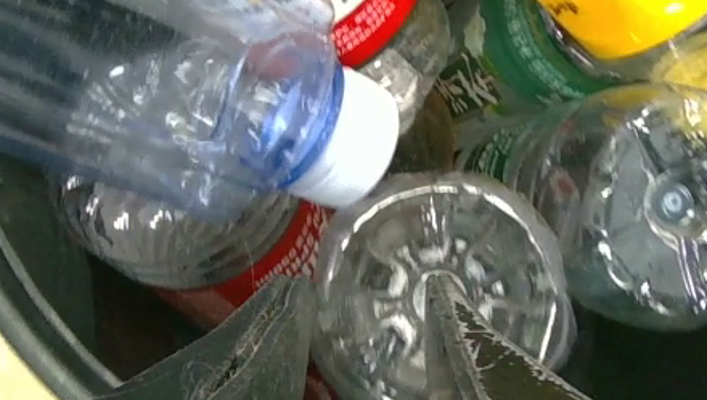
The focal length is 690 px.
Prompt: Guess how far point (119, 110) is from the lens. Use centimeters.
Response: 12.9 cm.

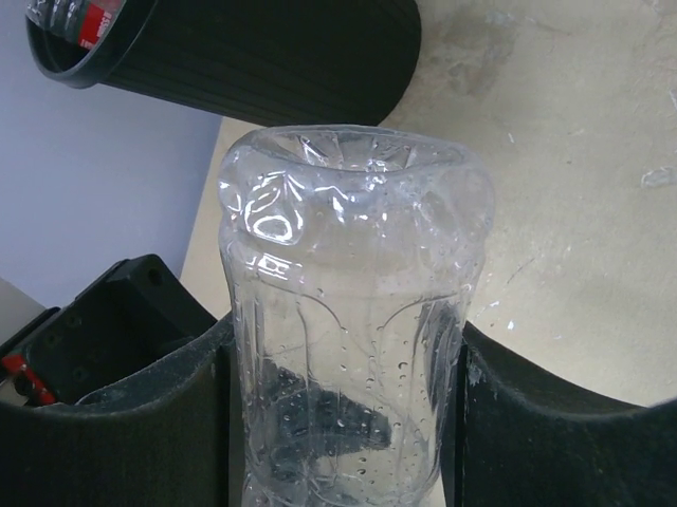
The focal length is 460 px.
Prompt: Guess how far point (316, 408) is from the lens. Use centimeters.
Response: 11.2 cm.

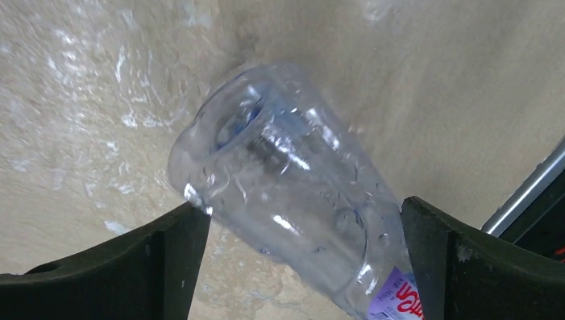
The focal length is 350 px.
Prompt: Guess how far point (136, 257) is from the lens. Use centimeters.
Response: 9.0 cm.

